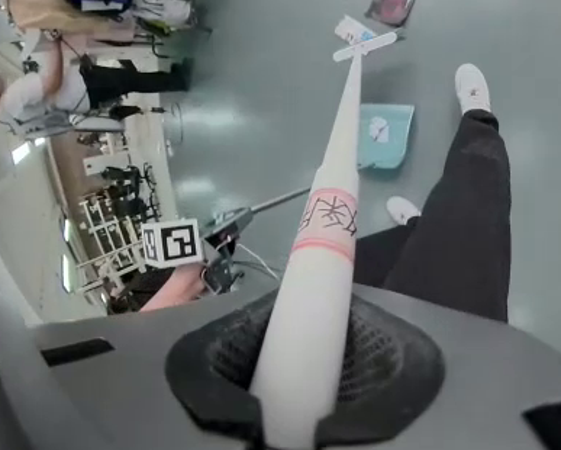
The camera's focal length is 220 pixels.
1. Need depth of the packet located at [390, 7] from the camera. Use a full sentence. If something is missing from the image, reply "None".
The distance from the camera to the packet located at [390, 7] is 51.9 cm.
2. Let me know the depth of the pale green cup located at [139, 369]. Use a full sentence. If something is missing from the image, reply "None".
None
